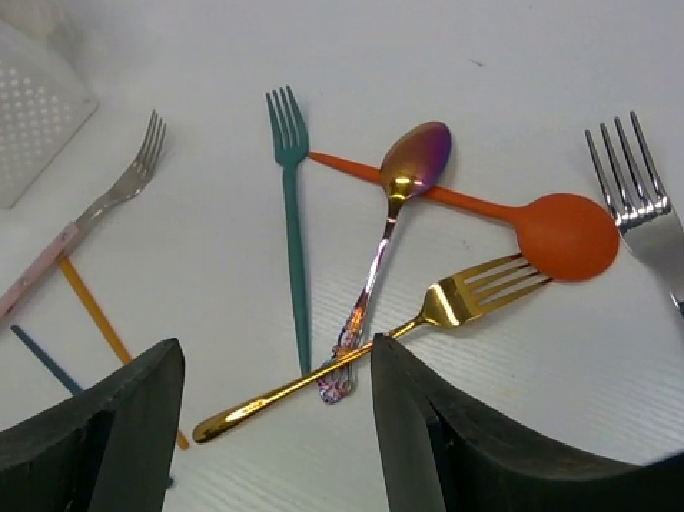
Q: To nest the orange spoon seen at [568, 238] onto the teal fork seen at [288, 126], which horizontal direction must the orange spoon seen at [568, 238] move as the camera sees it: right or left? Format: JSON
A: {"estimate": "left"}
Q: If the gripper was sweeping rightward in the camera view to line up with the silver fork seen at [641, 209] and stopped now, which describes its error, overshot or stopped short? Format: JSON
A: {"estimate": "stopped short"}
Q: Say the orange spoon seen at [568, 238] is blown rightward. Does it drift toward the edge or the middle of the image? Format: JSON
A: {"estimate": "the edge"}
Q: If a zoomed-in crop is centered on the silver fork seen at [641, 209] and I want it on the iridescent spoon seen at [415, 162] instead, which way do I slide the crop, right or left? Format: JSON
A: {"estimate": "left"}
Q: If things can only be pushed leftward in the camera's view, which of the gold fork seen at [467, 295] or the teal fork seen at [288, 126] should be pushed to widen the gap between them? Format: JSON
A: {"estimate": "the teal fork"}
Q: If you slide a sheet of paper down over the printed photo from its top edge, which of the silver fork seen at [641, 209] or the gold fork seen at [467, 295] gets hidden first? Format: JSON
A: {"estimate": "the silver fork"}
